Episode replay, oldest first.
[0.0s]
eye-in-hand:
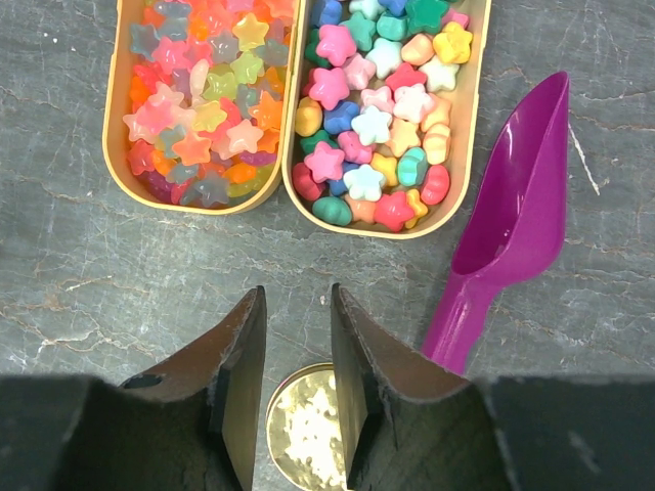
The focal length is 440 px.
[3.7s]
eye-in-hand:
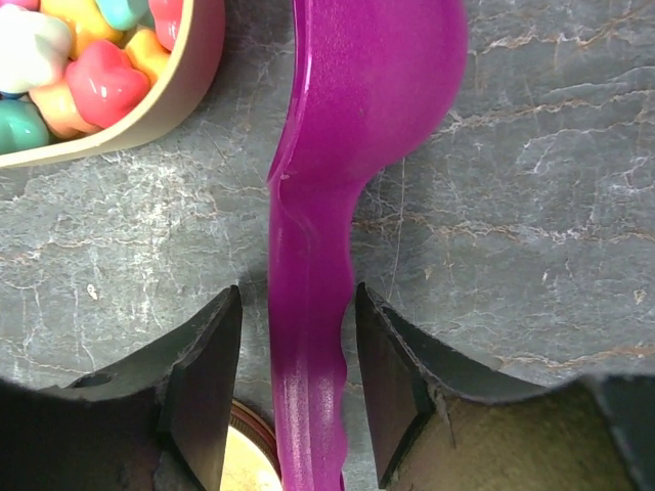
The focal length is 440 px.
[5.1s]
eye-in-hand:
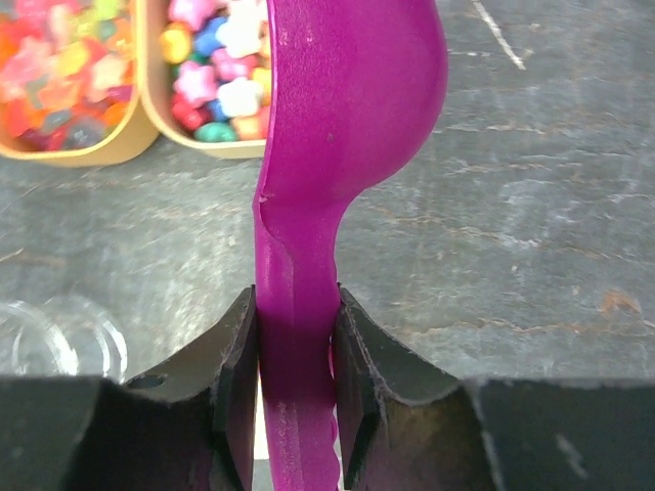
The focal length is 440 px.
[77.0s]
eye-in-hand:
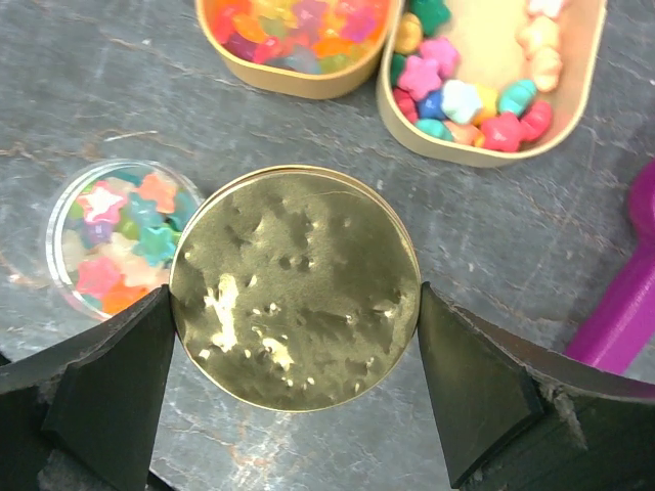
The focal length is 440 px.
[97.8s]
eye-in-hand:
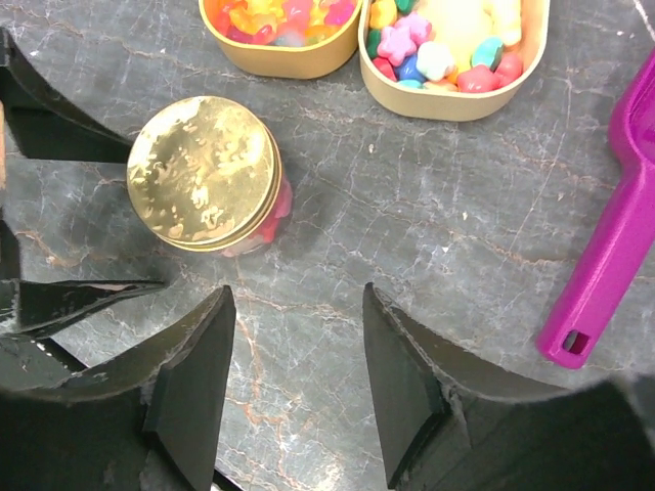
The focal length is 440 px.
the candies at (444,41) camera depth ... 11.3in
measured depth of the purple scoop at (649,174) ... 9.1in
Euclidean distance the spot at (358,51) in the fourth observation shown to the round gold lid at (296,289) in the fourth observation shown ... 6.2in
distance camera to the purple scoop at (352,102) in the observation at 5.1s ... 3.5in
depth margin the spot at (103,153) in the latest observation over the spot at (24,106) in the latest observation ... 2.5in
